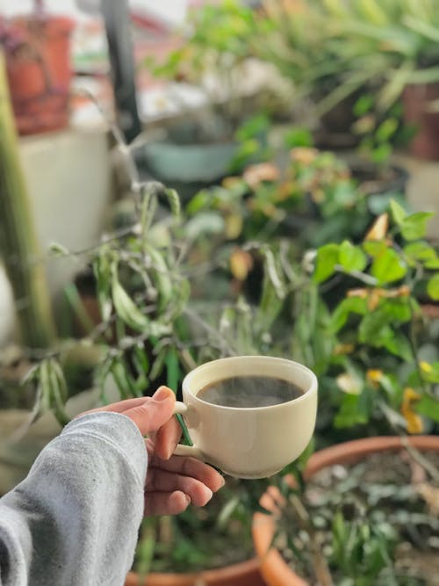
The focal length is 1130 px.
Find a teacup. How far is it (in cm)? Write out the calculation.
Position in the image: (247, 424)
Edge pixels: (187, 424), (315, 410)
Apparent span = sqrt((315 - 187)**2 + (424 - 410)**2) = 129 px
Real span ~ 9.1 cm
Depth = focal length * real span / apparent span = 1130 * 9.1 / 129 = 79.7 cm
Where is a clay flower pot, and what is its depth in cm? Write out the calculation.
Position in the image: (40, 74)
Edge pixels: (36, 133), (44, 16)
Apparent span = sqrt((44 - 36)**2 + (133 - 16)**2) = 117 px
Real span ~ 20.2 cm
Depth = focal length * real span / apparent span = 1130 * 20.2 / 117 = 195.1 cm
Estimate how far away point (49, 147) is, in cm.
198.2
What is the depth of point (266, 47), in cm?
221.5
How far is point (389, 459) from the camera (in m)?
1.490
